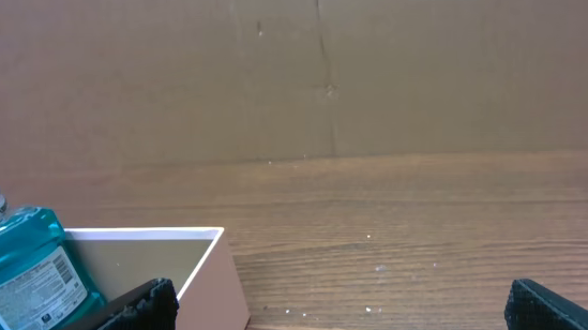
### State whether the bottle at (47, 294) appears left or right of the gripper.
Easy: left.

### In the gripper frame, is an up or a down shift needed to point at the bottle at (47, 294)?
The gripper should go down.

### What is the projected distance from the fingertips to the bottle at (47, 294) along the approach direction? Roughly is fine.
5 inches along the approach axis.

